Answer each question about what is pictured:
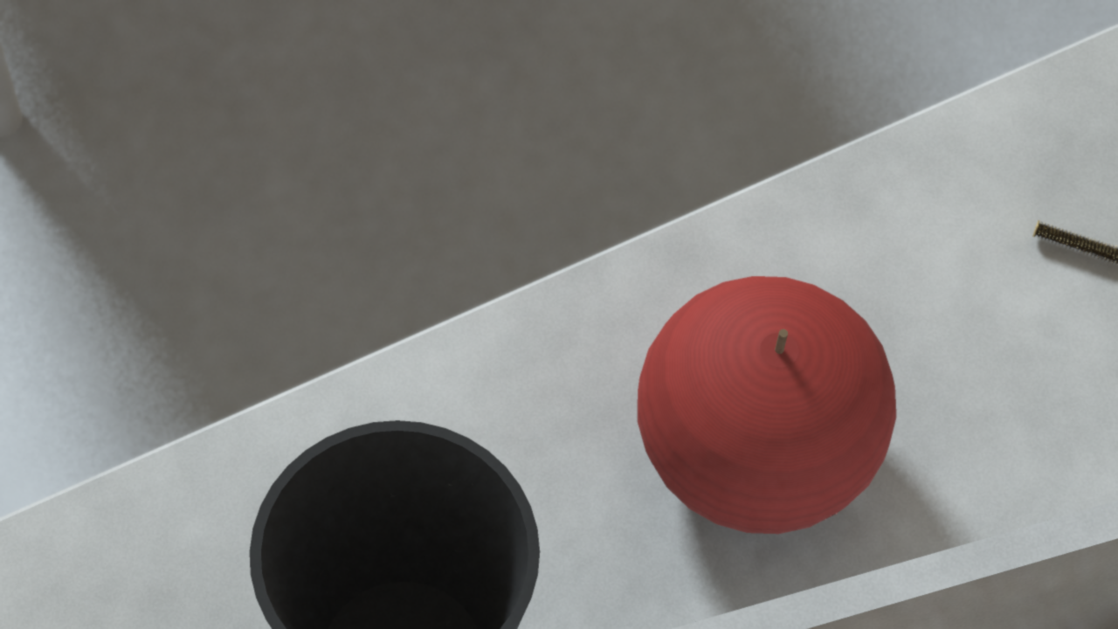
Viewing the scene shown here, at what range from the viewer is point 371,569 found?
28.01 inches

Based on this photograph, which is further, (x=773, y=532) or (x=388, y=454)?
(x=773, y=532)

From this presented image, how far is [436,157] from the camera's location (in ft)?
5.290

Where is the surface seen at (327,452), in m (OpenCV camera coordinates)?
(-0.061, 0.036, 0.654)

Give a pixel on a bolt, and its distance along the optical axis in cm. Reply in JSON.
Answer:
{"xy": [1076, 242], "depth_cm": 78.0}

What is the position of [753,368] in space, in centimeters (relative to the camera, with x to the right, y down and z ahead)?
(5.4, 1.5, 68.5)

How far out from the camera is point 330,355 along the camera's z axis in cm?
154.2

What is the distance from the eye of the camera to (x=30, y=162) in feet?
5.250

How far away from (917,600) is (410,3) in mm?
1118

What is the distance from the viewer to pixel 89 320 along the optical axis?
5.079 ft

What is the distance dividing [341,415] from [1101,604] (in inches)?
9.25

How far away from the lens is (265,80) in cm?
163.6

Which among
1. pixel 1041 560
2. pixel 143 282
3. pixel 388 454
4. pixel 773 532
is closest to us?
pixel 1041 560

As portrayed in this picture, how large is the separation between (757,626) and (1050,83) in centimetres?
29.1

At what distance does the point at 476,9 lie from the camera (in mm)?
1668

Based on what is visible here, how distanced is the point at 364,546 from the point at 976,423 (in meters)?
0.194

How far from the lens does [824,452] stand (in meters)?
0.685

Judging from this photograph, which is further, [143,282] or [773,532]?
[143,282]
